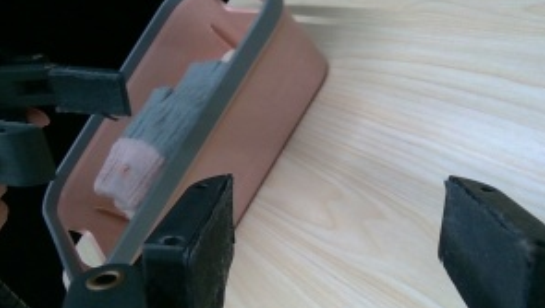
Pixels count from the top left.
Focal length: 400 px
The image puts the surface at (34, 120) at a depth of two hundred thirty-five millimetres.
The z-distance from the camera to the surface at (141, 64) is four hundred thirty-four millimetres.
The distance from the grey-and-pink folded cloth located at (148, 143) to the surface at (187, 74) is ninety-one millimetres.
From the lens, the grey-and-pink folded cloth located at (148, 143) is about three hundred forty-two millimetres away.
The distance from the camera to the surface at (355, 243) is two hundred fifty-eight millimetres.
